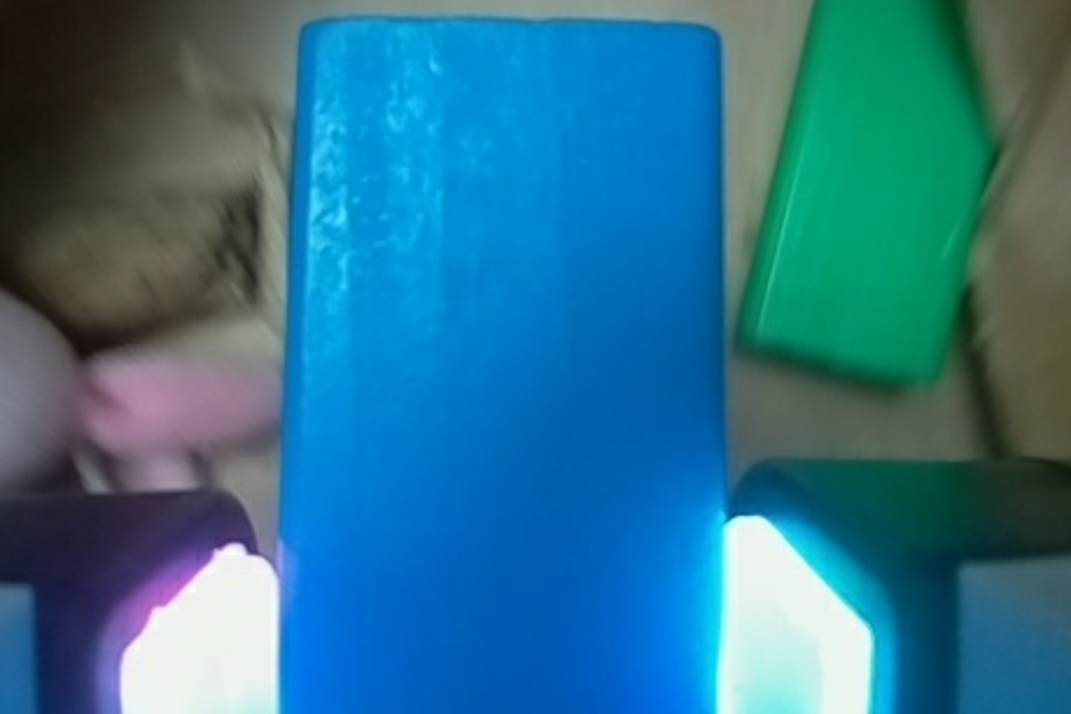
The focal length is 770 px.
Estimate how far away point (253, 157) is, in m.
0.135
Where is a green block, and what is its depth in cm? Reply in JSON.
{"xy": [869, 176], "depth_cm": 11.1}
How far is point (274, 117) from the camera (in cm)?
13.8
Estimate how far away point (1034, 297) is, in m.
0.119
